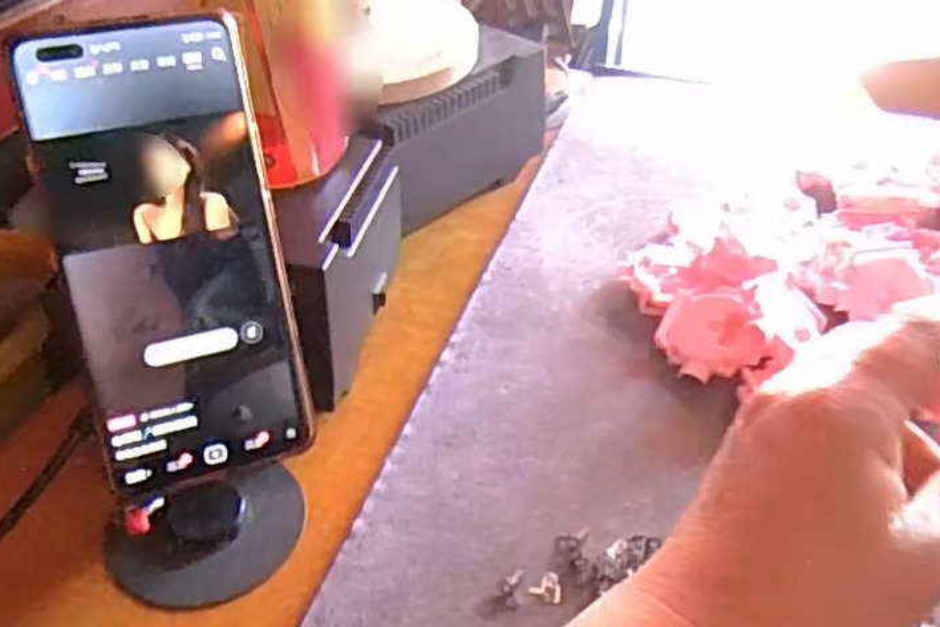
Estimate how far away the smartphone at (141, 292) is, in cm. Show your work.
Edge pixels: (113, 23), (215, 481)
Physical size across the line of sight ≈ 16.8 cm
Size in the image = sqrt((215 - 113)^2 + (481 - 23)^2) = 469 px
Focal length ≈ 870 px
Distance = focal length * physical size / size in the image = 870 * 16.8 / 469 = 31.2 cm
